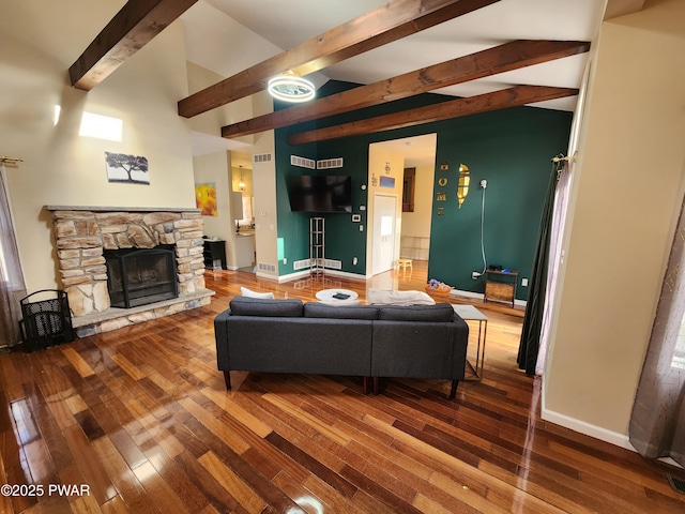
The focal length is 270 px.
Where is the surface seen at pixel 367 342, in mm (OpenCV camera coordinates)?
(199, 674, 2174)

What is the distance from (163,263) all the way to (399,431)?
4020mm

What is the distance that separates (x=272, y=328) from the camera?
7.25ft

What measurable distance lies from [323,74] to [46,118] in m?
4.42

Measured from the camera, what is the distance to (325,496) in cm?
151

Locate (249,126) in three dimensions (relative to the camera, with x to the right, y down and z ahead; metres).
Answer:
(-1.62, -2.28, 4.81)

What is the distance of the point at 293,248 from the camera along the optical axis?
6.39m

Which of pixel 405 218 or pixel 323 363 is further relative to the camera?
pixel 405 218

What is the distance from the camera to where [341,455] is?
1.76 metres

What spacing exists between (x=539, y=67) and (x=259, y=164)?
4987 millimetres

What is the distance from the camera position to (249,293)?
2607 mm

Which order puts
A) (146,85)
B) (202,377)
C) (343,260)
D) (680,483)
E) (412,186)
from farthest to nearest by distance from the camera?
1. (412,186)
2. (343,260)
3. (146,85)
4. (202,377)
5. (680,483)

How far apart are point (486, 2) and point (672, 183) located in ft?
5.29

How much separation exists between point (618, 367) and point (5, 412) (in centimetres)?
443

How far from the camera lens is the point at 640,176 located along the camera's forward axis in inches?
65.9

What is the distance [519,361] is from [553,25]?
2.98m

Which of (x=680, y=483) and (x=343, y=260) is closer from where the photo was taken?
(x=680, y=483)

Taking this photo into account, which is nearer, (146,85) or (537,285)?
(537,285)

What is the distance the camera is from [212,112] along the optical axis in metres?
5.04

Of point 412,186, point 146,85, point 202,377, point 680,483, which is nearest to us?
point 680,483

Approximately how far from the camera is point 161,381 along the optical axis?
249 cm

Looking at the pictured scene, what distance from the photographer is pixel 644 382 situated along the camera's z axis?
1.73 metres

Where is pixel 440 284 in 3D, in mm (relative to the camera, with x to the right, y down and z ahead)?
(1705, 475, 4777)
